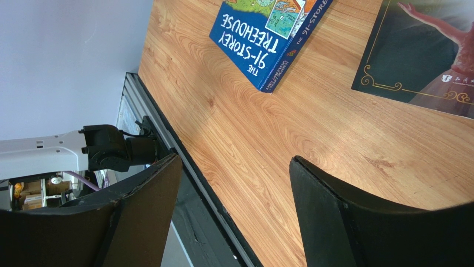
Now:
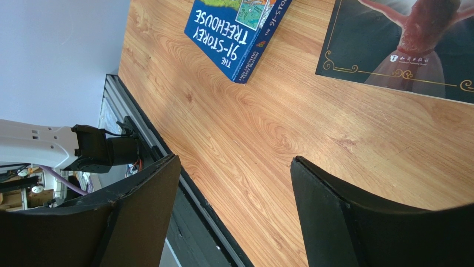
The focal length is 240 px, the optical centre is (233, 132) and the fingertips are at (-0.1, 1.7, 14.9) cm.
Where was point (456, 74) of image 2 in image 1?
out of view
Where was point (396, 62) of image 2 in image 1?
[450, 83]
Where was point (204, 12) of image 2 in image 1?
[231, 17]
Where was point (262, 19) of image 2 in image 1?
[295, 28]
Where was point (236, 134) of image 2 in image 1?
[260, 144]
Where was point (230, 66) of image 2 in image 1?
[258, 74]
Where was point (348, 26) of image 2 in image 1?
[393, 40]
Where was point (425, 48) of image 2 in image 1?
out of view
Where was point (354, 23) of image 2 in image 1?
[400, 37]
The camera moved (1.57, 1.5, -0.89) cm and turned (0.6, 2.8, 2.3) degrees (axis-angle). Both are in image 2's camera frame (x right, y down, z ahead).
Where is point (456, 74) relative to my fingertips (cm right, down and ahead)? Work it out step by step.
Match in image 1: out of view, so can't triangulate
Estimated depth ≈ 15.4 cm
Right of the camera ≈ 14.5 cm
Down from the camera ≈ -3.8 cm
Offset = (right, down, depth) - fingertips = (14.5, -3.8, 15.4) - (-0.1, 1.7, 14.9) = (14.6, -5.5, 0.5) cm
Between the fingers? no
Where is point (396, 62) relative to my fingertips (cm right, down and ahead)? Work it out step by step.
Match in image 1: (450, 83)
Lens distortion: small
With the camera's turn undone = (450, 83) rotated by (-0.6, -2.8, -2.3) degrees = (427, 80)
Parallax in x = 427 - 396 = 31 px
Pixels from centre = 427 - 233 = 194 px
Depth = (focal length · move right - pixels from centre · move ahead) / parallax = (240 · 1.57 - 194 · (-0.89)) / 31 = (376.8 - (-172.66)) / 31 = 549.46 / 31 = 17.7 cm
Right of the camera ≈ 12.2 cm
Down from the camera ≈ -5.2 cm
Offset = (right, down, depth) - fingertips = (12.2, -5.2, 17.7) - (-0.1, 1.7, 14.9) = (12.3, -6.9, 2.8) cm
Between the fingers? no
